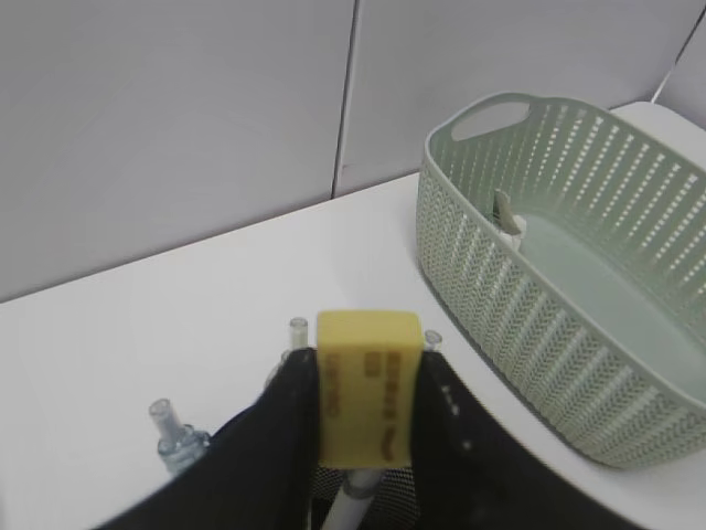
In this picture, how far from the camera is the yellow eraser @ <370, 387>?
Approximately 10.8 centimetres

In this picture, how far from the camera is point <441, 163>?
Approximately 33.4 centimetres

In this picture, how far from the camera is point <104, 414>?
Approximately 26.5 centimetres

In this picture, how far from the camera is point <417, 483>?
Approximately 10.9 centimetres

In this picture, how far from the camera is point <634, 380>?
Approximately 21.8 centimetres

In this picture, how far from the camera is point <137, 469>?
Approximately 24.9 centimetres

